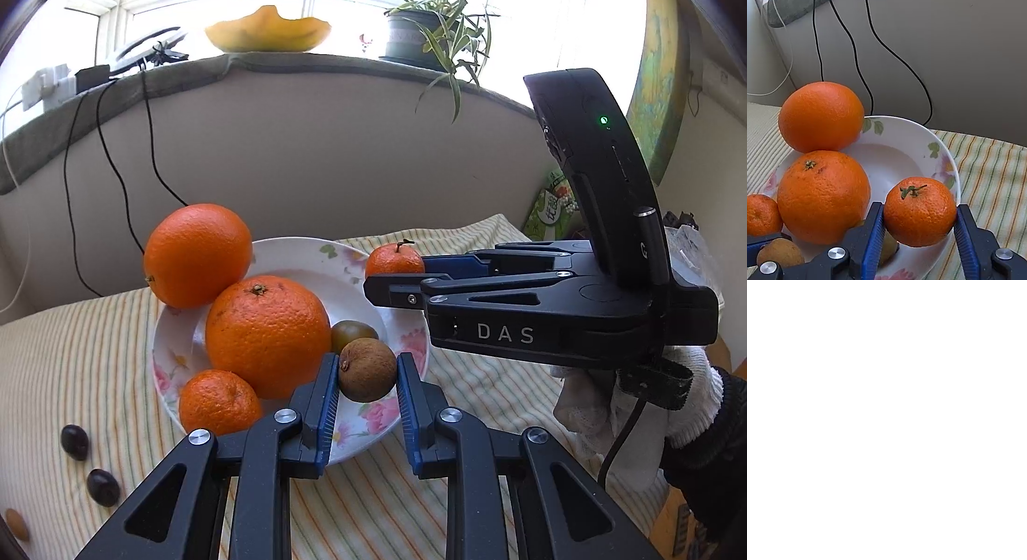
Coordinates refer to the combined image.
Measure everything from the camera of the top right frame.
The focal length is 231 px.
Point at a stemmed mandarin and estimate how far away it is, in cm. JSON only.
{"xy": [918, 210], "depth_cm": 10.0}
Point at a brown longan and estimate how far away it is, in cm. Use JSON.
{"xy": [779, 251], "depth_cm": 9.1}
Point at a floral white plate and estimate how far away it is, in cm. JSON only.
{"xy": [900, 148], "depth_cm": 20.2}
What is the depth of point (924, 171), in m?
0.180
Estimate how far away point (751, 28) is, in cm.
40.3
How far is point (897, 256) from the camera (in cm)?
14.0
